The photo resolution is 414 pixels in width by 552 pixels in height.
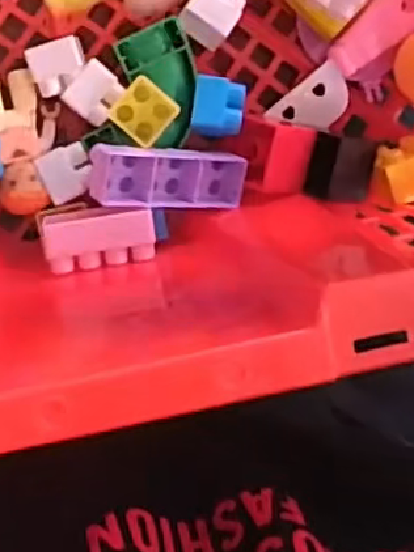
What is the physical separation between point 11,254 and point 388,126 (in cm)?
19.7

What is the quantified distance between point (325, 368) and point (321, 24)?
0.197m

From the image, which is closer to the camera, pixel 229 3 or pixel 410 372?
pixel 229 3

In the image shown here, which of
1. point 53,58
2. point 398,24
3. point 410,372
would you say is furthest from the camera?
point 410,372

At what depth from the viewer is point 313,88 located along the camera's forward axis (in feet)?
1.331

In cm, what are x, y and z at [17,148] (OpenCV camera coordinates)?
(-8.6, -5.8, 37.4)

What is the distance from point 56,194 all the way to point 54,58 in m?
0.061

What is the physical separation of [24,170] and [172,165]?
0.221ft

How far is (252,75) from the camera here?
1.319 ft

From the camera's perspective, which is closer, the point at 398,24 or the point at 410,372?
the point at 398,24

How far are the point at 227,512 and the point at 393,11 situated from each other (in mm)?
244

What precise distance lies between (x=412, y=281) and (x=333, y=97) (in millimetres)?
164

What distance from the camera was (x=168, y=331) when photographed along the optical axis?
39.2 centimetres

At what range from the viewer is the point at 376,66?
40.7 cm

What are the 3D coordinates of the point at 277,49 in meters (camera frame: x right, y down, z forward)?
(0.035, -0.112, 0.405)

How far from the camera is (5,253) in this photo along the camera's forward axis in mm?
393

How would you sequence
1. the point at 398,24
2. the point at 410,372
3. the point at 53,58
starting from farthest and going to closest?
the point at 410,372 → the point at 398,24 → the point at 53,58

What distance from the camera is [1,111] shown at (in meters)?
0.372

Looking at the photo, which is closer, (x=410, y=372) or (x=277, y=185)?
(x=277, y=185)

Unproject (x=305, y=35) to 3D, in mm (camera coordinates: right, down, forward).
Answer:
(49, -119, 408)

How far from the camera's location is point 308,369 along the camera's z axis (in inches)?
10.59

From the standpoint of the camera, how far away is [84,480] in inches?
15.92

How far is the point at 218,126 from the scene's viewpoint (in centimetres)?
37.6
